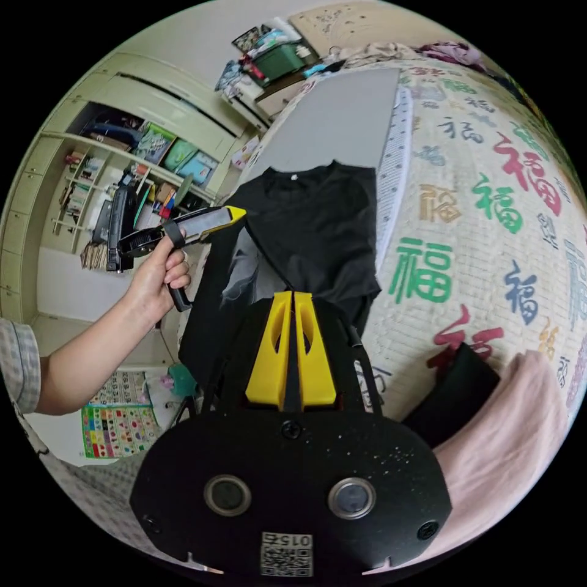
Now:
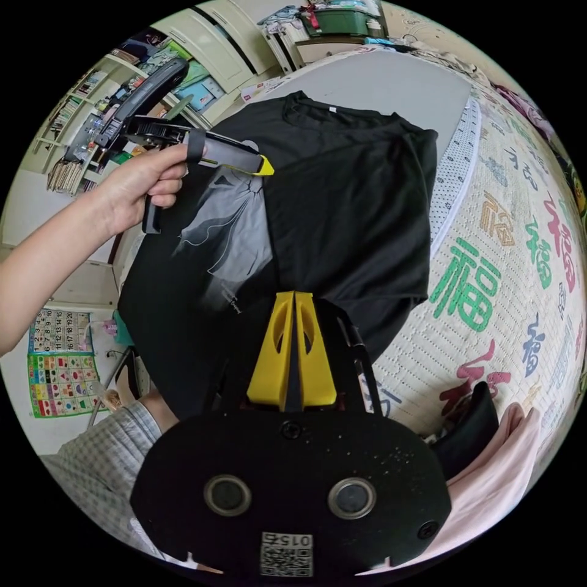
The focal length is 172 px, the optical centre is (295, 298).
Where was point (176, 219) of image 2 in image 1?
[212, 284]
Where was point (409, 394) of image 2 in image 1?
[396, 367]
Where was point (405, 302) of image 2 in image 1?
[365, 299]
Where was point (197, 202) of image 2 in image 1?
[227, 270]
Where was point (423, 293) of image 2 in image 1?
[379, 289]
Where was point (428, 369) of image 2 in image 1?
[404, 343]
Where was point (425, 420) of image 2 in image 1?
[420, 388]
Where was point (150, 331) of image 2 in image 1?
[209, 367]
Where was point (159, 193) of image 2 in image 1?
moved
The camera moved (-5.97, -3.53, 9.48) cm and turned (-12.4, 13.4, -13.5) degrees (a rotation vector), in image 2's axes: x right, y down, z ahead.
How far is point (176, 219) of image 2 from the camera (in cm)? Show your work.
Same point in image 1: (212, 284)
Lens distortion: too large to triangulate
Estimated depth: about 26.1 cm
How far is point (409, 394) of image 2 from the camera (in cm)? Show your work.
Same point in image 1: (396, 367)
Lens distortion: too large to triangulate
Estimated depth: about 14.6 cm
